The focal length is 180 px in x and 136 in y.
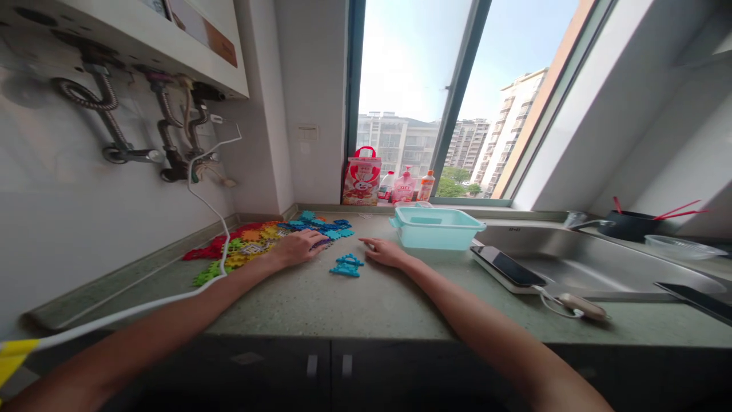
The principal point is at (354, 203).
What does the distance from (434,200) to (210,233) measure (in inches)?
45.22

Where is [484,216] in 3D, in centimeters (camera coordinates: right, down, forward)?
(73.9, 9.7, 100.3)

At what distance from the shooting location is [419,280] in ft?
1.207

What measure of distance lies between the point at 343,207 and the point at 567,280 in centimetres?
95.5

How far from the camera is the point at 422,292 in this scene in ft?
1.220

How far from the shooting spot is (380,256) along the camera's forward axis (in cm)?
44.8

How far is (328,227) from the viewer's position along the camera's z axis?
662 millimetres

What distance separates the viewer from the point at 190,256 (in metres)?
0.481

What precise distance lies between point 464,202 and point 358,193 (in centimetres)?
70.9

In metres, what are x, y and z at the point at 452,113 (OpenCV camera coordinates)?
(0.417, -0.504, 0.748)

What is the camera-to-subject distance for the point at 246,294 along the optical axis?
35.7 centimetres

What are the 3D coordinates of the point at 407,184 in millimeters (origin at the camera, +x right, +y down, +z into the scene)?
(252, -122, 844)

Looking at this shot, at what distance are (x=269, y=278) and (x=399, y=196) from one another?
68.3 centimetres

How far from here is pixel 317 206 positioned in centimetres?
86.2

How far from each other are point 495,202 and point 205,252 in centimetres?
134.3

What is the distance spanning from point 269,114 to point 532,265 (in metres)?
1.310

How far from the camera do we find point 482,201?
105.3cm

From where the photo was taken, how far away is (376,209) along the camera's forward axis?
84.3 cm

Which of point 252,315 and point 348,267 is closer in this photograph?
point 252,315
